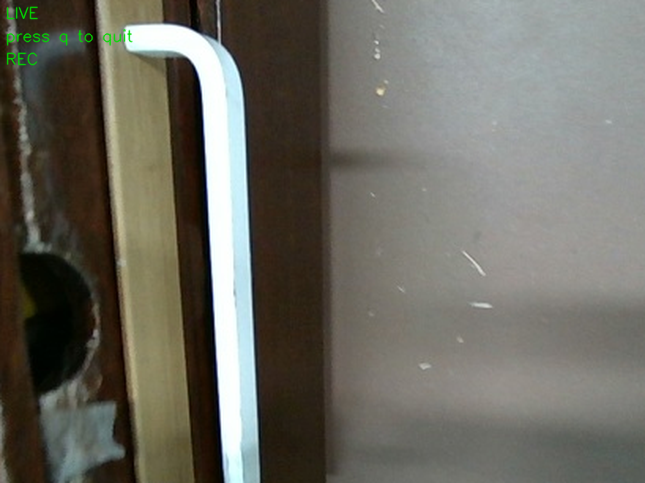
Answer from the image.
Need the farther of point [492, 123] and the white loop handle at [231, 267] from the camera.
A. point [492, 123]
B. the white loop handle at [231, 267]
A
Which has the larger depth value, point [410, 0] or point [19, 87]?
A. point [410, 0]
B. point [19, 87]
A
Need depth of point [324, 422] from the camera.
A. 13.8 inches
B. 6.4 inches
A
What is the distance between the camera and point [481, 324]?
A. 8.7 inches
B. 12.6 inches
B
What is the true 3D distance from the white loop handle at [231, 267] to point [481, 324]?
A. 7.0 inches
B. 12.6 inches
A
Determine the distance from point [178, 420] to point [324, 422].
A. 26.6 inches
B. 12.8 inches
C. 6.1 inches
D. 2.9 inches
C
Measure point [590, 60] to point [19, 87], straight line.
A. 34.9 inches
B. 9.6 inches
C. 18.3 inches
B
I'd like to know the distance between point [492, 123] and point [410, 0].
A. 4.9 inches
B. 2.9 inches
B
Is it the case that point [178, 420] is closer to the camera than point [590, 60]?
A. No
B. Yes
B
